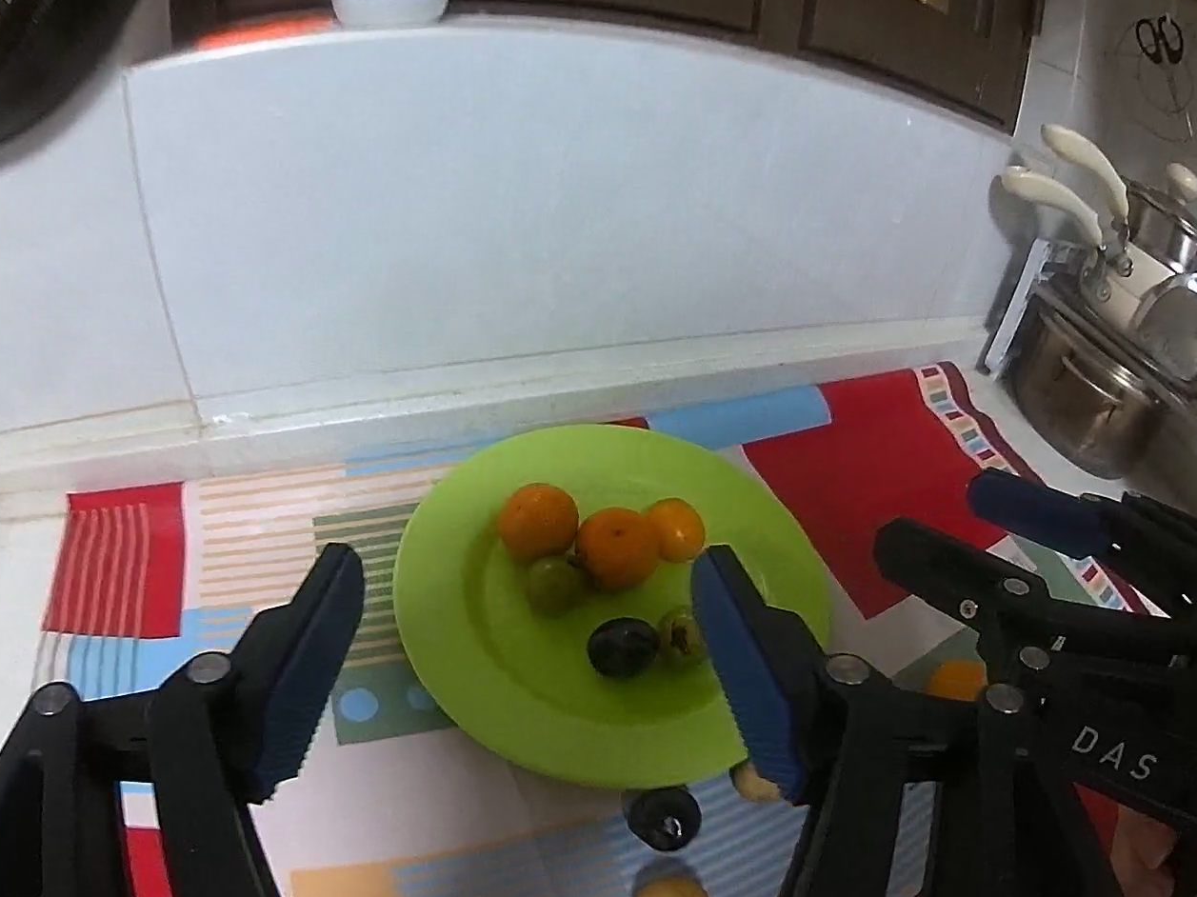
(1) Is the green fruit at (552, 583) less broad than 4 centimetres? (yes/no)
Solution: Yes.
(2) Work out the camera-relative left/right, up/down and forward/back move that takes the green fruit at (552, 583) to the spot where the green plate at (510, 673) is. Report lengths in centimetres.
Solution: 1.9 centimetres to the left, 3.7 centimetres down, 2.1 centimetres back.
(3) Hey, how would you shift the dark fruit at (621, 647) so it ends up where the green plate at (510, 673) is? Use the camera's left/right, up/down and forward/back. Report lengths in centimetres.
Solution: 4.7 centimetres to the left, 1.5 centimetres down, 0.7 centimetres forward.
